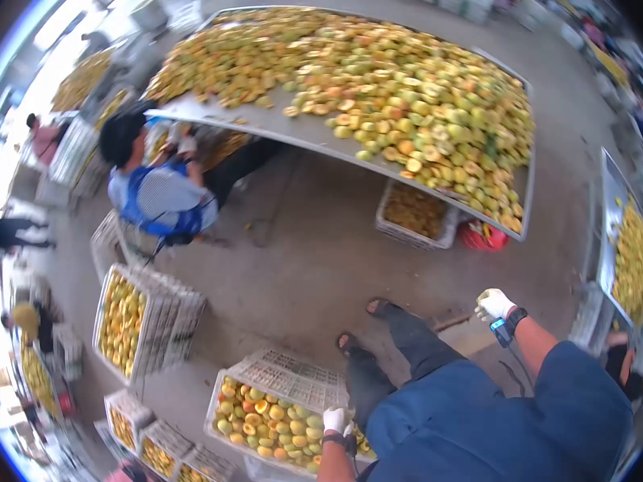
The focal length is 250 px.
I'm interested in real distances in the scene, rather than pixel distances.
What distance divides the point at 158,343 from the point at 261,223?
821 millimetres

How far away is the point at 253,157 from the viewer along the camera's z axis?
117.1cm

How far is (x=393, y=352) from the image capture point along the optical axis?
45.16 inches

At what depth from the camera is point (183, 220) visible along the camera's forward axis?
92.2 centimetres

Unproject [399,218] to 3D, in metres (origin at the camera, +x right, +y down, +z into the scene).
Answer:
(0.379, -0.113, 1.158)

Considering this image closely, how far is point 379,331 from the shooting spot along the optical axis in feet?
3.857

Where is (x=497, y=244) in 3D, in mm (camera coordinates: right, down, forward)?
(827, 11, 943)

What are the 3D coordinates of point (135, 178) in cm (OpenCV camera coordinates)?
(-64.5, -22.2, 65.7)

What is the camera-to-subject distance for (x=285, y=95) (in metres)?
0.971

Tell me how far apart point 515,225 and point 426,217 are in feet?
1.499

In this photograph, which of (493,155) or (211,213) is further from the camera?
(211,213)

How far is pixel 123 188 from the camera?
2.172 ft

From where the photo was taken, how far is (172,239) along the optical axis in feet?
3.316

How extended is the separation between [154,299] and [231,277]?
45.8 cm

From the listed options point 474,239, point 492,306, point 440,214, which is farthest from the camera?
point 440,214

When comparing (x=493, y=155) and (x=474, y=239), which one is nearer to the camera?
(x=493, y=155)

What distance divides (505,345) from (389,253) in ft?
2.792

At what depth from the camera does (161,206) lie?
755mm

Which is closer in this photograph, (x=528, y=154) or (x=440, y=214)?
(x=528, y=154)

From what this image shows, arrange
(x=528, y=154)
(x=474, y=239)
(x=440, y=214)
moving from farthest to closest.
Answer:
1. (x=440, y=214)
2. (x=474, y=239)
3. (x=528, y=154)

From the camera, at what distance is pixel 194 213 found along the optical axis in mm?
963

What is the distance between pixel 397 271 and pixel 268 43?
138.2cm

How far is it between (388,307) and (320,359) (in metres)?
0.462
